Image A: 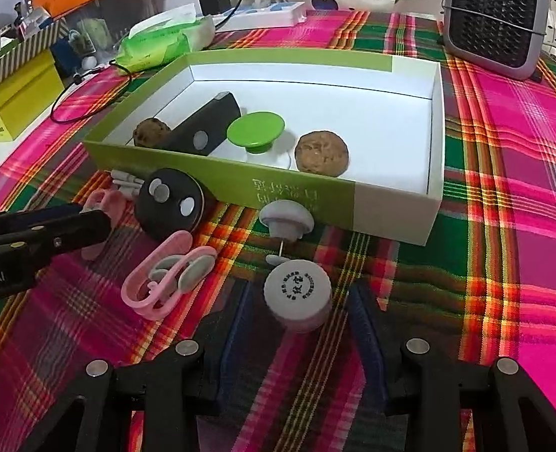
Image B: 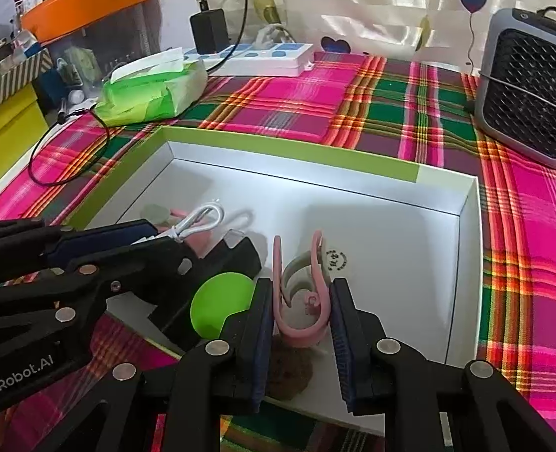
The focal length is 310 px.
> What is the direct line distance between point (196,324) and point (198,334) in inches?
The Euclidean distance from point (196,324) to point (198,334) measures 0.7 in.
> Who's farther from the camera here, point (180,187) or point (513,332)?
From the camera's viewpoint, the farther of point (180,187) and point (513,332) is point (180,187).
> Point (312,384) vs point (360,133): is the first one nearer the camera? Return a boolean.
true
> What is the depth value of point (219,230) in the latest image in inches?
Point (219,230) in the latest image lies at roughly 7.8 in from the camera.
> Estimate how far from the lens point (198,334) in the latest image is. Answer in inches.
Point (198,334) in the latest image has a depth from the camera of 5.5 in.
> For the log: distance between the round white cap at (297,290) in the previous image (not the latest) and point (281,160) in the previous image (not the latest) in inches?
The distance separating the round white cap at (297,290) in the previous image (not the latest) and point (281,160) in the previous image (not the latest) is roughly 3.9 in.
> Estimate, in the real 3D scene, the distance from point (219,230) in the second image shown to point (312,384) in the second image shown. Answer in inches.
In the real scene, point (219,230) in the second image shown and point (312,384) in the second image shown are separated by 4.4 in, point to point.
